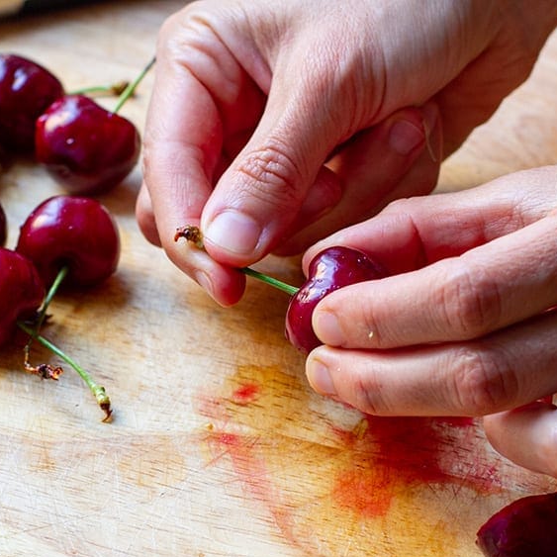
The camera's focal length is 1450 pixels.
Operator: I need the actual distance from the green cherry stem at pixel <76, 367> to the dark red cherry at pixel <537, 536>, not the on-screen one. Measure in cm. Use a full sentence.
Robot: distance from the green cherry stem at pixel <76, 367> to the dark red cherry at pixel <537, 536> is roughly 11.6 cm
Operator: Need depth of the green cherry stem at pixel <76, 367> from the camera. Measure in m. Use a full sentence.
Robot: The estimated depth of the green cherry stem at pixel <76, 367> from the camera is 0.349 m.
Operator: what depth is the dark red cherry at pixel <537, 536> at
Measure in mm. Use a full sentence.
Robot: The depth of the dark red cherry at pixel <537, 536> is 310 mm.
